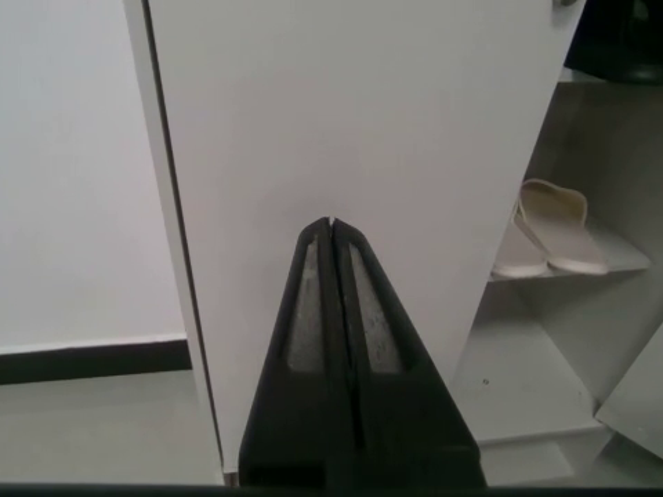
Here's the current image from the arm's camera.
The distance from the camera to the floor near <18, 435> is 634 mm.
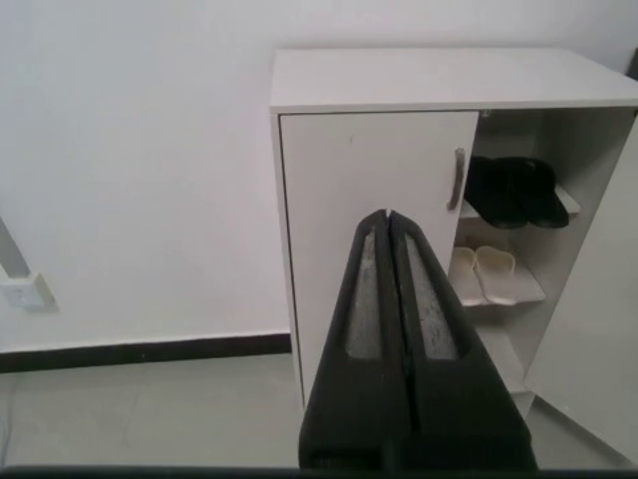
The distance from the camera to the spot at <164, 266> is 948 mm.
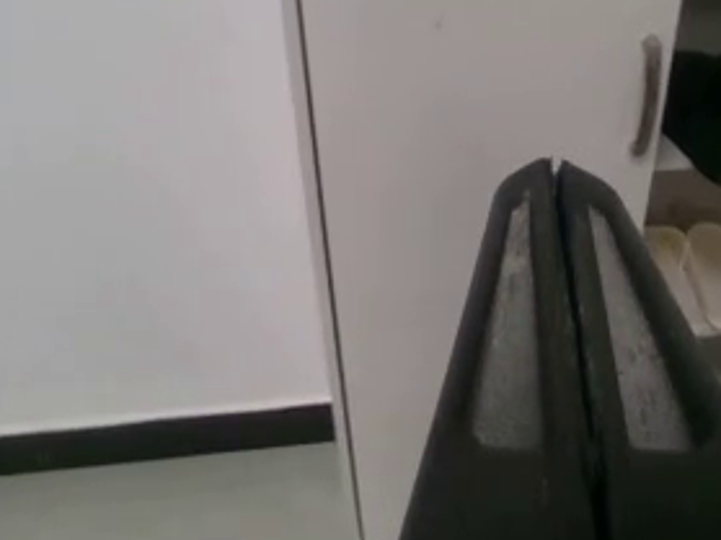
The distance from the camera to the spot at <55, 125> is 838 mm.
